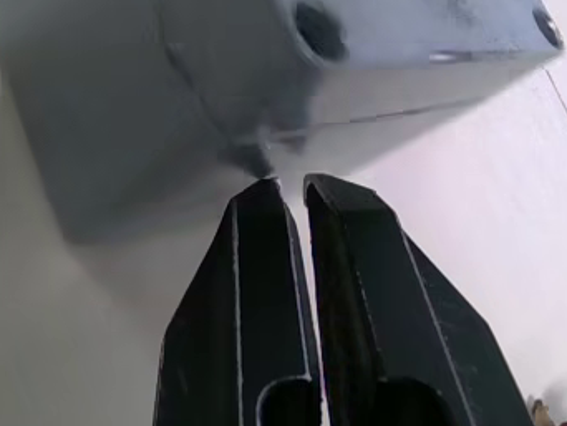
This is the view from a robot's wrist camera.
the spot at pixel (305, 98) or the spot at pixel (559, 211) nearer to camera the spot at pixel (305, 98)
From the camera, how far is the spot at pixel (45, 251)? 87 mm
Tell me the distance from the viewpoint to the spot at pixel (431, 57). 83 mm
Guess how far the spot at pixel (53, 194) is from the lens. 95 mm
Judge whether the spot at pixel (199, 307) lies more than 30 mm away from the camera. yes
